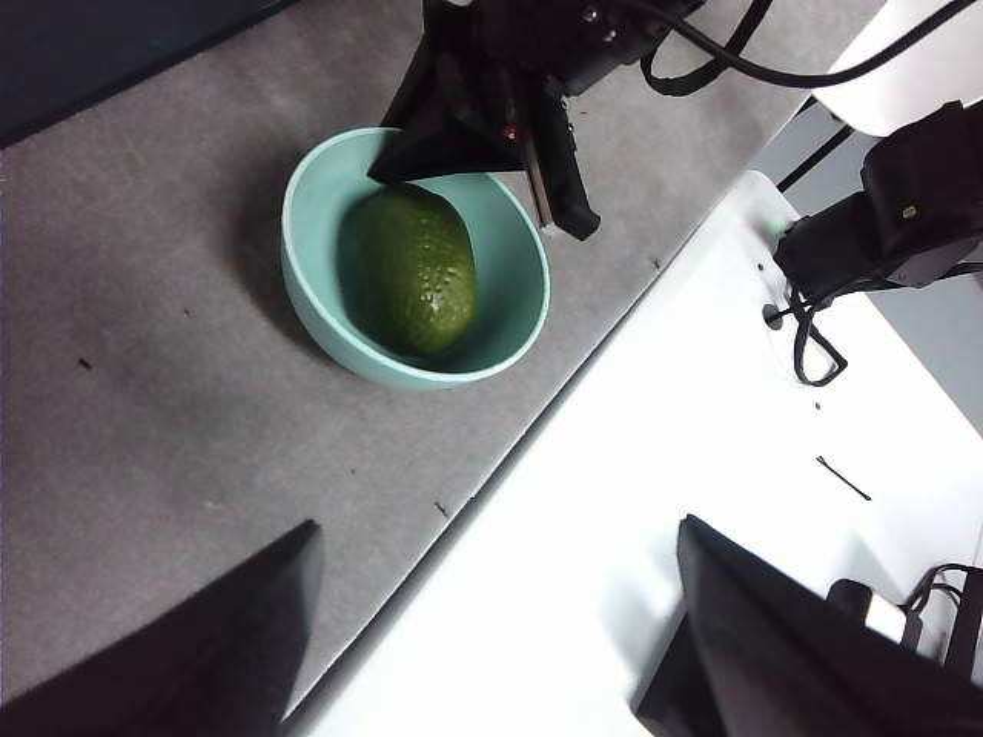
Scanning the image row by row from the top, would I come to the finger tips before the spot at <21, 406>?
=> no
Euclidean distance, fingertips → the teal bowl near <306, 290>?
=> 17.4 cm
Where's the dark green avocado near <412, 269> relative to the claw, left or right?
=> left
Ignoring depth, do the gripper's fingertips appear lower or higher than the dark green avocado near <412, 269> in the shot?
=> lower
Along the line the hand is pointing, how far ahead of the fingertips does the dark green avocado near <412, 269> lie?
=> 18.5 cm
